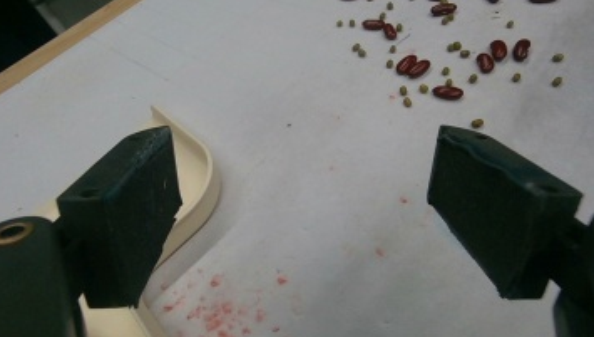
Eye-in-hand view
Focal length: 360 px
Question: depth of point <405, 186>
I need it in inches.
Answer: 7.0

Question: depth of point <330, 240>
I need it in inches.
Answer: 6.7

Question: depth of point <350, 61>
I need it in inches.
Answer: 9.7

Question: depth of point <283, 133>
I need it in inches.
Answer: 8.6

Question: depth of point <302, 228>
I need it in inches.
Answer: 7.0

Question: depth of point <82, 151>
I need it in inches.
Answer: 9.8

